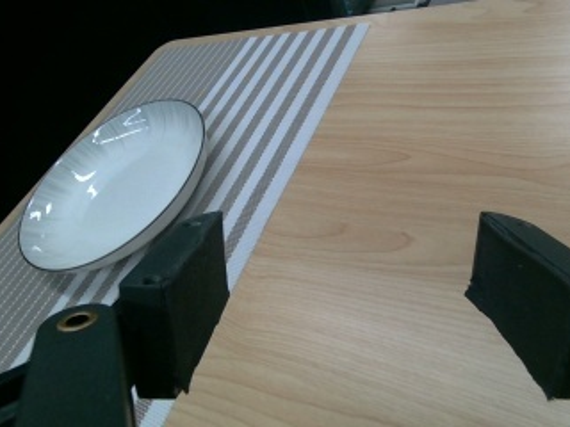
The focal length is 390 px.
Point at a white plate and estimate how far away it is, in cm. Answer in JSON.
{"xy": [114, 189], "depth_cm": 36.5}
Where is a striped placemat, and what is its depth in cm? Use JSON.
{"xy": [259, 82], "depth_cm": 38.4}
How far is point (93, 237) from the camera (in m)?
0.334
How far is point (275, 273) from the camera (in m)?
0.246
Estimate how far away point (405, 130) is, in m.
0.276
